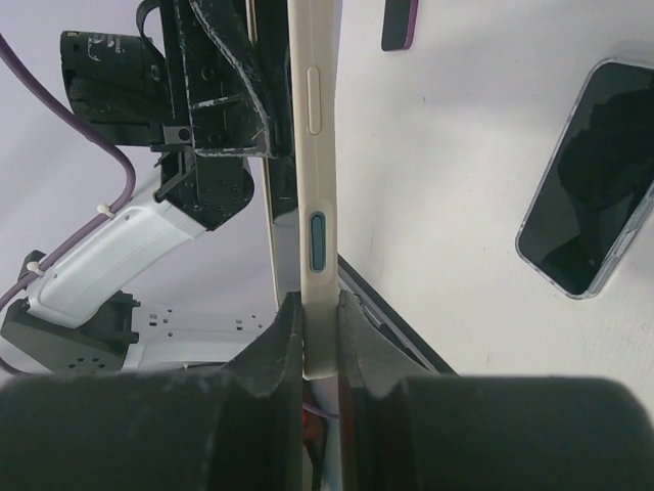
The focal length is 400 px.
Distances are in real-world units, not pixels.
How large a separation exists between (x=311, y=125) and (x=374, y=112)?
486mm

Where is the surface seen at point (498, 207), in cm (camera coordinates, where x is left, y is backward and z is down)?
(-15.1, -35.3, -3.9)

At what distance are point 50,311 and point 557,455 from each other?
425 mm

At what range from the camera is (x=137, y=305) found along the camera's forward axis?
0.45 m

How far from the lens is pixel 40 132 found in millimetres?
642

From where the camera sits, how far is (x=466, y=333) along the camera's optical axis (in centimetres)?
40.3

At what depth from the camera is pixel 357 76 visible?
0.61m

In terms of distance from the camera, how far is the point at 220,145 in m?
0.21

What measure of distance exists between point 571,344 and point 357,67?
19.54 inches

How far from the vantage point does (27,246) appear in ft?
2.28

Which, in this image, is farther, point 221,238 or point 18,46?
point 221,238

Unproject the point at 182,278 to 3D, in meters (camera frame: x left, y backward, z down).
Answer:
(0.302, -0.825, 0.057)

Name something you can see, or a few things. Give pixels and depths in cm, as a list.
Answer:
- cream phone case (312, 153): 11.5 cm

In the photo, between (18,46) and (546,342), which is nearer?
(546,342)

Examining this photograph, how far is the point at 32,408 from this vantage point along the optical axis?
0.03 m

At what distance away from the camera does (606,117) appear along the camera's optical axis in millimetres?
252

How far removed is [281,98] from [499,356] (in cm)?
30.3
